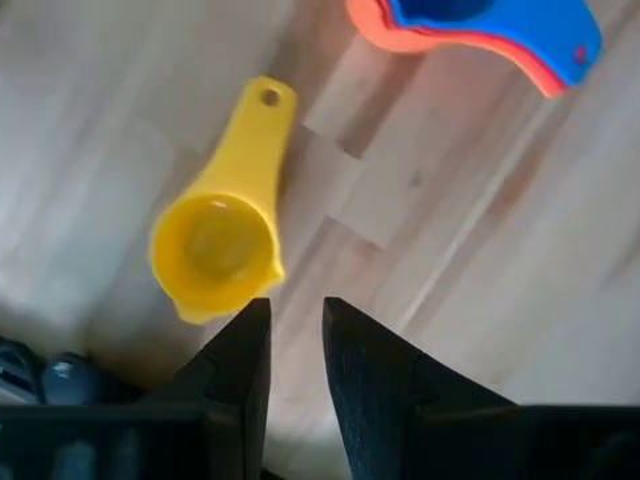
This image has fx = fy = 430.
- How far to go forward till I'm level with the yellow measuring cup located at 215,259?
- Around 16.2cm to go.
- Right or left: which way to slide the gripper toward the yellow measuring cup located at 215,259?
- Pretty sure it's left.
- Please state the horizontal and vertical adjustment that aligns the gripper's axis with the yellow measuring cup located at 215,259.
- Shift 4.0cm left and 4.9cm down.
